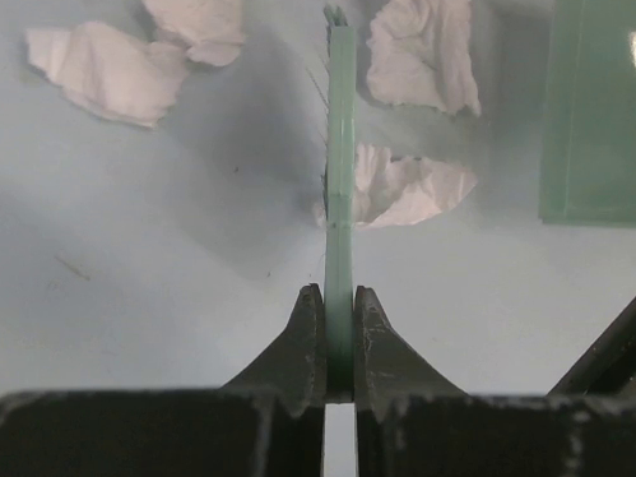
Which of point (x=556, y=379) and point (x=57, y=101) is the camera farther from? -> point (x=556, y=379)
How far apart are point (x=36, y=80) and point (x=165, y=26) in real space, point to point, in mm? -> 85 millimeters
Tell me how far into the scene point (x=36, y=80) sits, measured from the camera. Answer in mm. -> 310 millimeters
Judge whether point (x=205, y=23) lies more than 630 millimeters away from the camera. -> no
